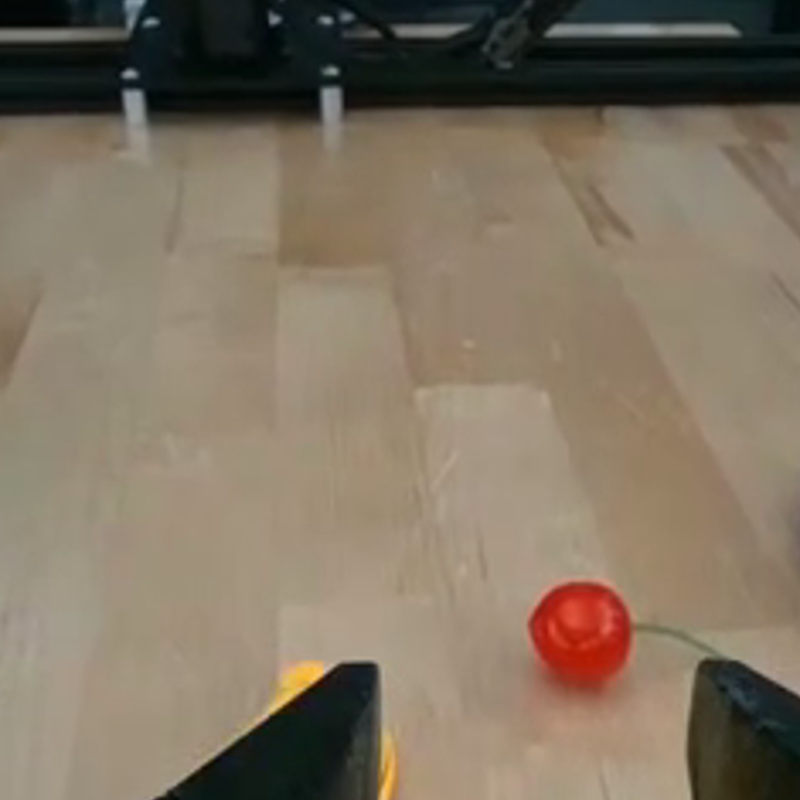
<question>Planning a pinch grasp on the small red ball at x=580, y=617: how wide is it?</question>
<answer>2.4 cm.</answer>
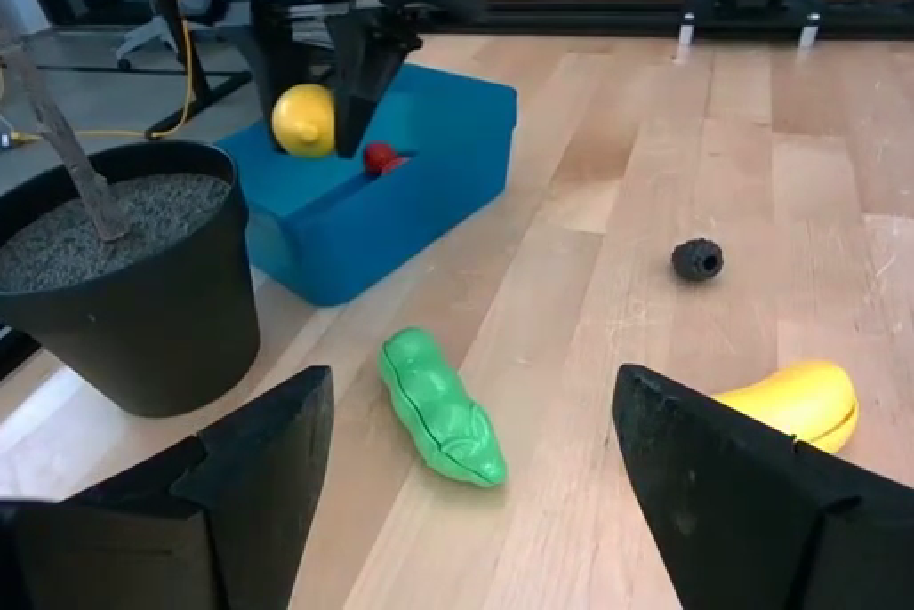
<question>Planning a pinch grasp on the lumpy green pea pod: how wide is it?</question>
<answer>2.8 cm.</answer>
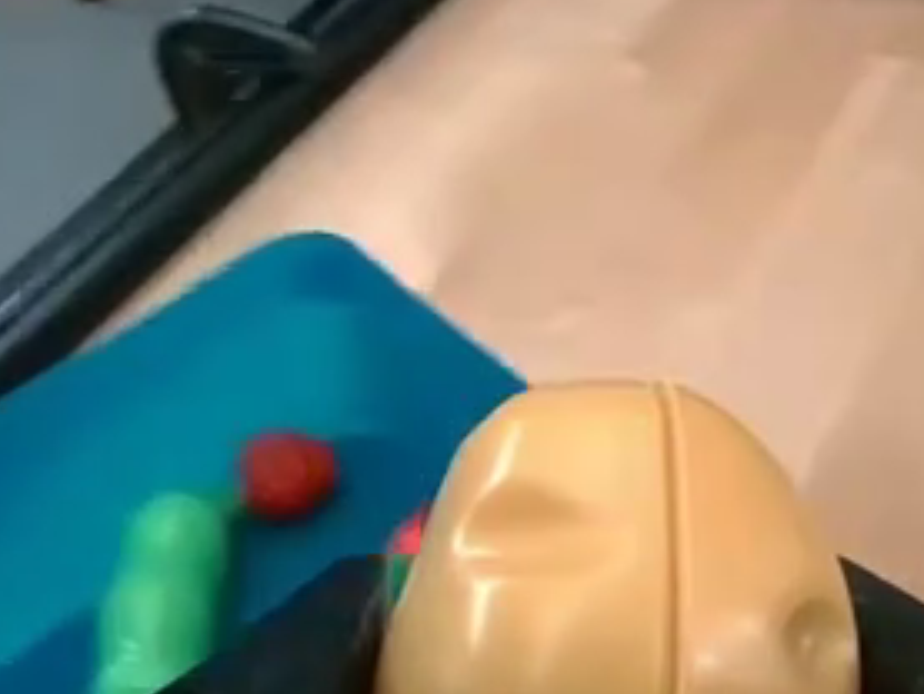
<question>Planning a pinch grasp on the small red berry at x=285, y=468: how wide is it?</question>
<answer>2.5 cm.</answer>
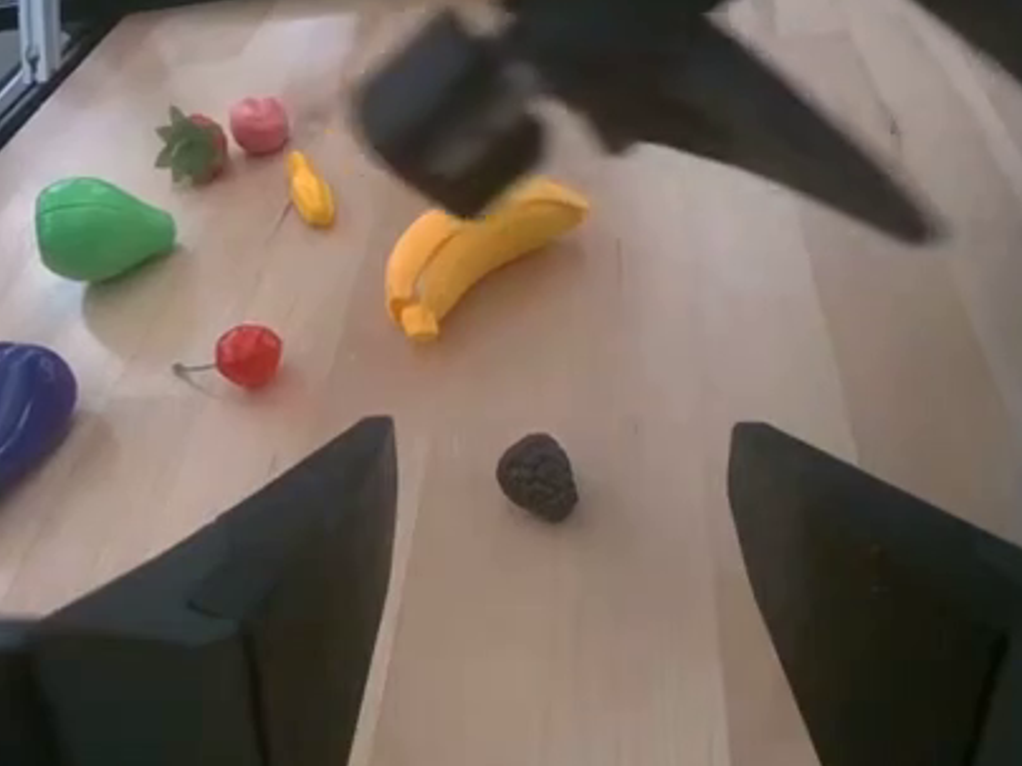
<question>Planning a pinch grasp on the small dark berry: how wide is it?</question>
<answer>2.7 cm.</answer>
